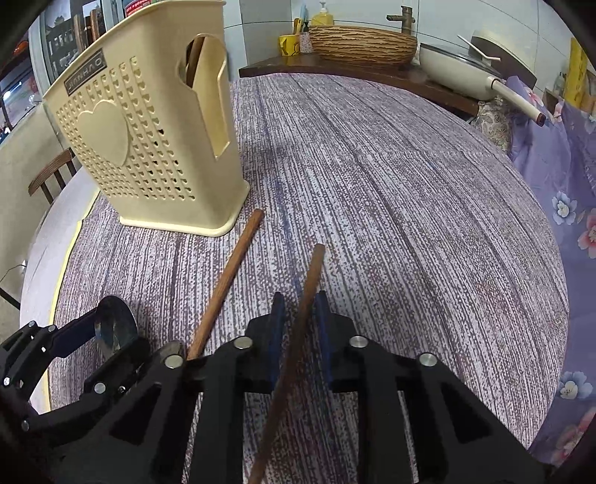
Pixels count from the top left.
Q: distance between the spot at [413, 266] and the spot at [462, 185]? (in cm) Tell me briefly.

Roughly 12.9 centimetres.

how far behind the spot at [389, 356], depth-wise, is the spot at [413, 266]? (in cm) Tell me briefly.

Close to 6.9 centimetres.

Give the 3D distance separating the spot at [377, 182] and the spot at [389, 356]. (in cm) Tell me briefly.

Approximately 15.6 centimetres.

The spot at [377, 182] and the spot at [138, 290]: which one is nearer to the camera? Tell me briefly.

The spot at [138, 290] sits closer.

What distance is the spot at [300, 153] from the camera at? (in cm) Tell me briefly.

Approximately 22.0 centimetres.

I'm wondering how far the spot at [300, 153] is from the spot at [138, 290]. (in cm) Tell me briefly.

Close to 19.1 centimetres.

